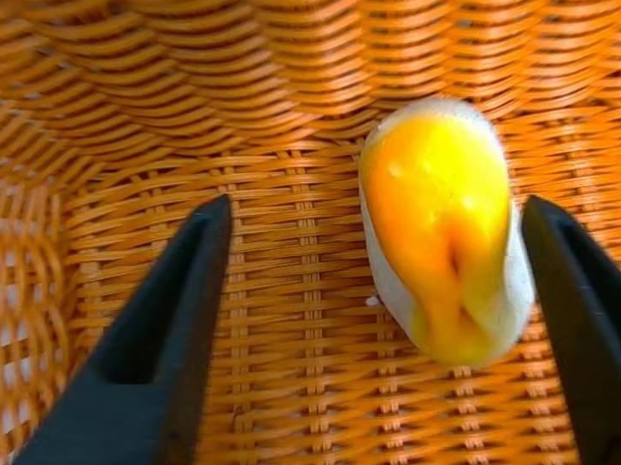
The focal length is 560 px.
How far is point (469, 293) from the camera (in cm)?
13.8
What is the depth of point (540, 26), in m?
0.149
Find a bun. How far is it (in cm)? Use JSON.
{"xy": [445, 266], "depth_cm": 13.6}
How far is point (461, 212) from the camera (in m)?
0.132
